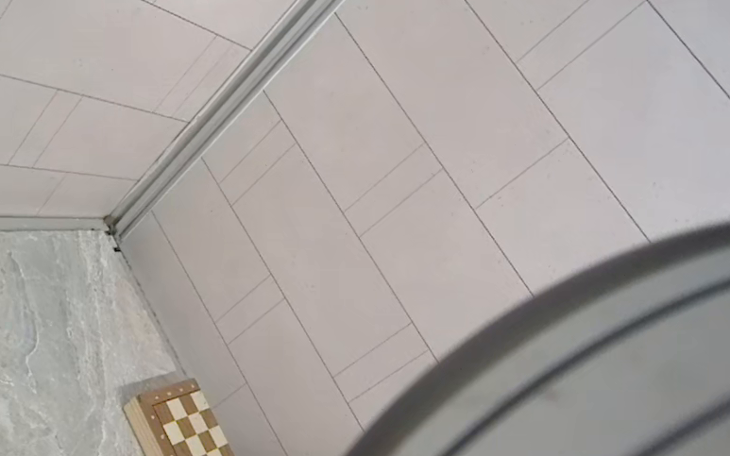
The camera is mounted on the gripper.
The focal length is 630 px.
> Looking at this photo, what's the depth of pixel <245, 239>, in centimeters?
90.5cm
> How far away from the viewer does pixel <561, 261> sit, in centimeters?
76.9cm
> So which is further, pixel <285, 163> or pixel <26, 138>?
pixel <285, 163>
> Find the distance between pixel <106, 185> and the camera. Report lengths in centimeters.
88.9cm
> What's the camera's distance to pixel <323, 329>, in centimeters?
86.5cm
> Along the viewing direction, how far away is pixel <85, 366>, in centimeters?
71.6cm
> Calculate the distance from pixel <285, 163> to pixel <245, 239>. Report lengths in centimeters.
11.8cm
